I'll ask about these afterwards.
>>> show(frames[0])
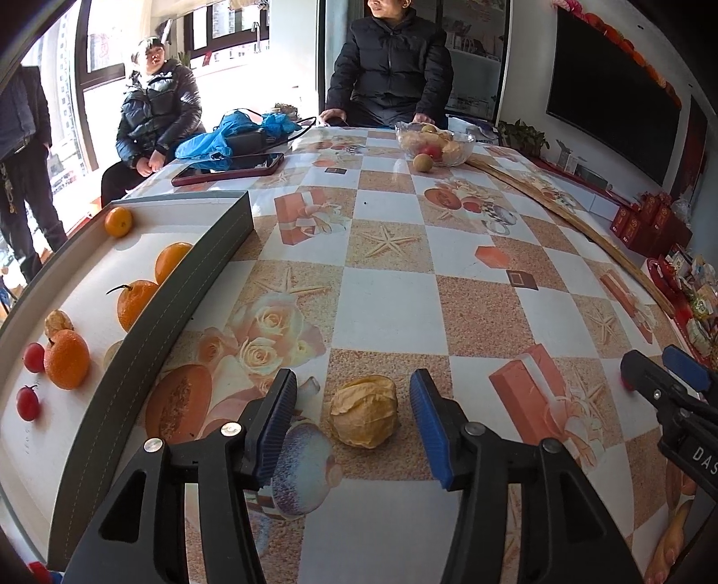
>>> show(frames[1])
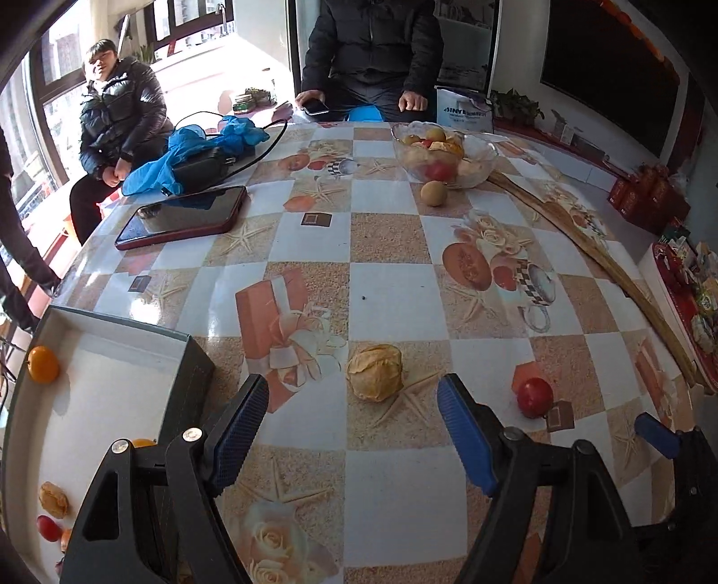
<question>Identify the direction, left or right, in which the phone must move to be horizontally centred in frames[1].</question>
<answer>Right</answer>
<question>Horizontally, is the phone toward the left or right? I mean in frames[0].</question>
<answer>Left</answer>
